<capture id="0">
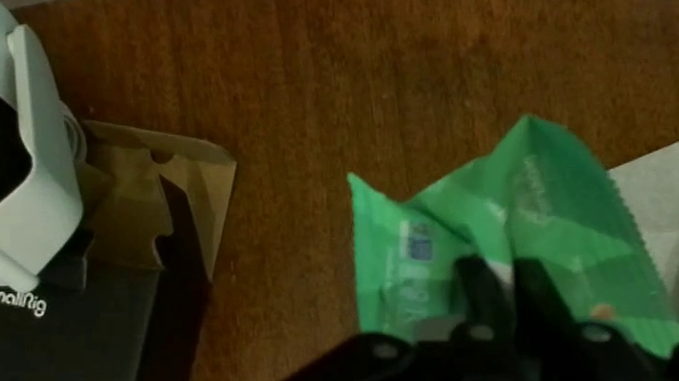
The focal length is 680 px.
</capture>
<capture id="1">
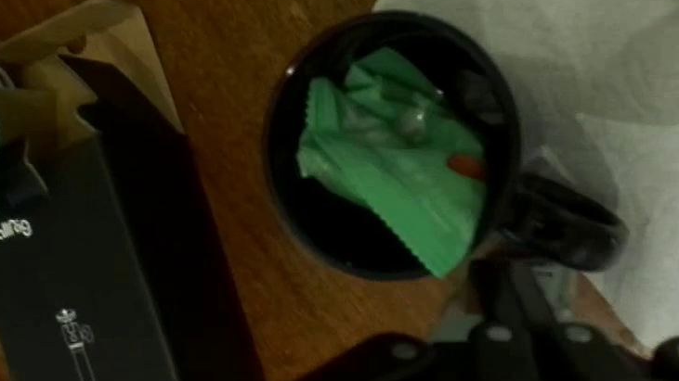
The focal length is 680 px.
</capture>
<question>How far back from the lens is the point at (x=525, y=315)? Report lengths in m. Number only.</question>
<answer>0.135</answer>
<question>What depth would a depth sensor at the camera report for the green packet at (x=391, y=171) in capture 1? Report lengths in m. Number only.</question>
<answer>0.215</answer>
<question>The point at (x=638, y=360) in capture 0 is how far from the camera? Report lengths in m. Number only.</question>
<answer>0.114</answer>
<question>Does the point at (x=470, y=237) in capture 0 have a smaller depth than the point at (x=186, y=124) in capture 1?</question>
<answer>yes</answer>
